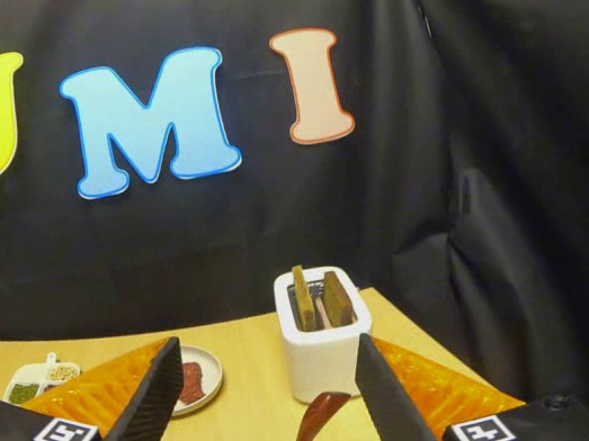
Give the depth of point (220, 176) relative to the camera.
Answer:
About 822 millimetres
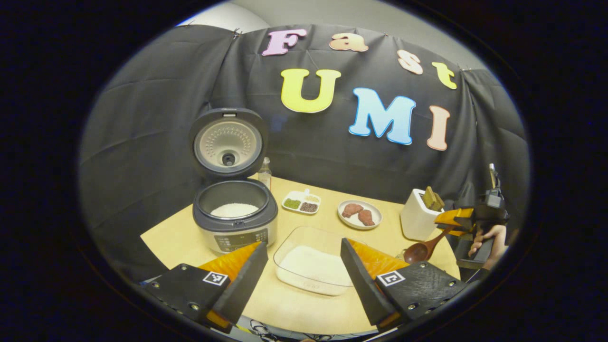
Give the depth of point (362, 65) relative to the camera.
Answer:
About 603 millimetres
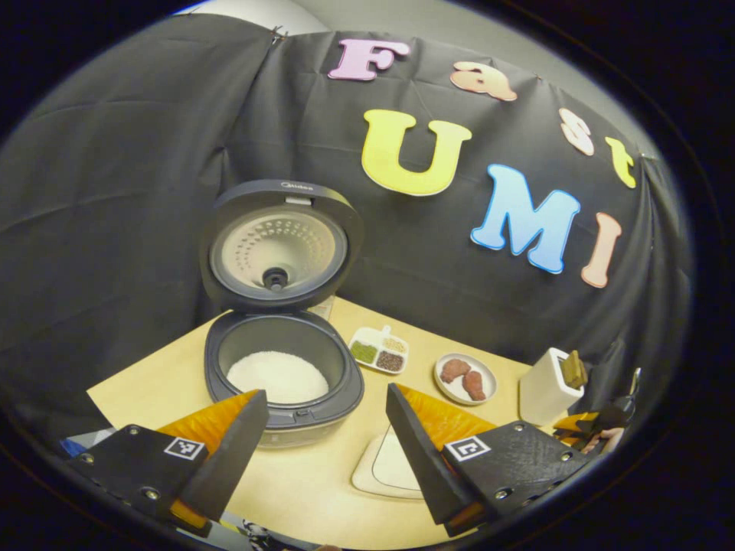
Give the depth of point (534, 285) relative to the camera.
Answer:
About 730 millimetres
